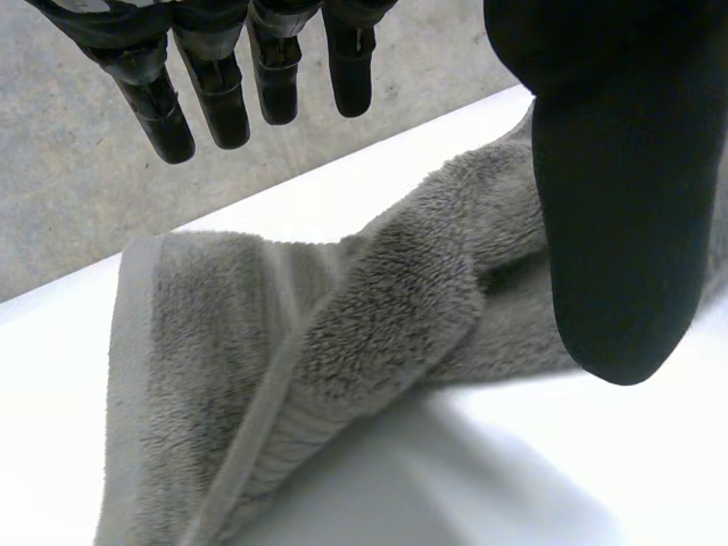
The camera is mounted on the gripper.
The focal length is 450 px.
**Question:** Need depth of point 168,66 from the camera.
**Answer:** 63.0 centimetres.

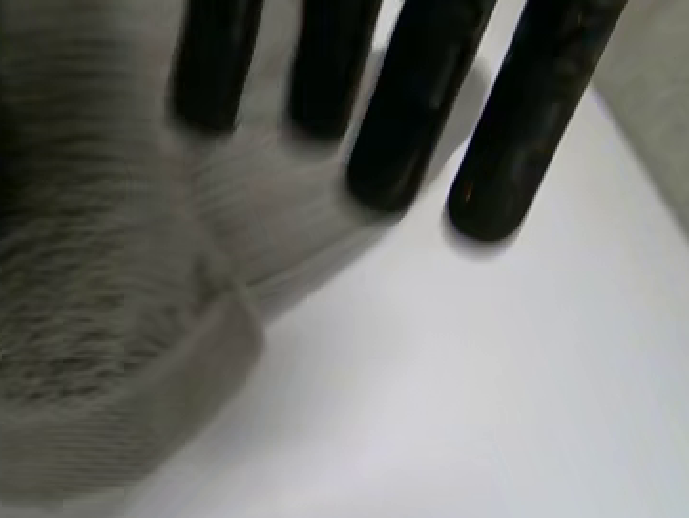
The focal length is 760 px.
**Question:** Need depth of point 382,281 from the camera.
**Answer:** 29.9 centimetres.

